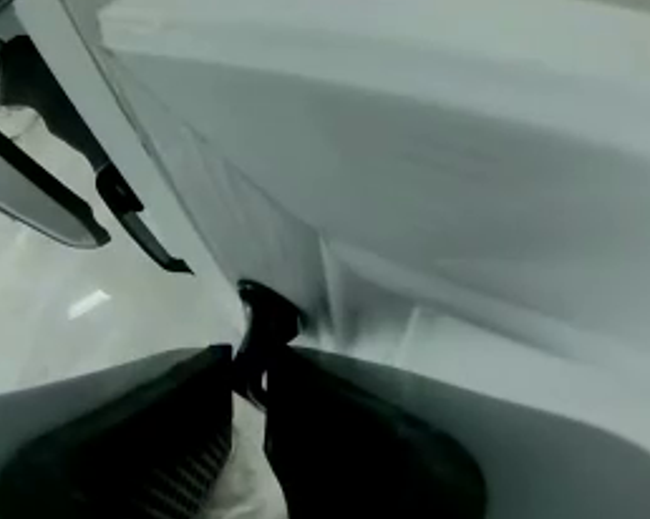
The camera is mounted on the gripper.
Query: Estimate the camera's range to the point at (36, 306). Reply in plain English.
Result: The camera's distance to the point at (36, 306) comes out to 757 millimetres.
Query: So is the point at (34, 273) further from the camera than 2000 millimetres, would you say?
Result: Nope.
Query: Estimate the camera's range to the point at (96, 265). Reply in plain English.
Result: The camera's distance to the point at (96, 265) comes out to 801 millimetres.
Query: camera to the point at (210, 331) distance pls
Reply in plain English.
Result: Looking through the camera, the point at (210, 331) is about 715 millimetres away.
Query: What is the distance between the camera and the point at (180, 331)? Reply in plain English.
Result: The point at (180, 331) lies at roughly 718 millimetres from the camera.
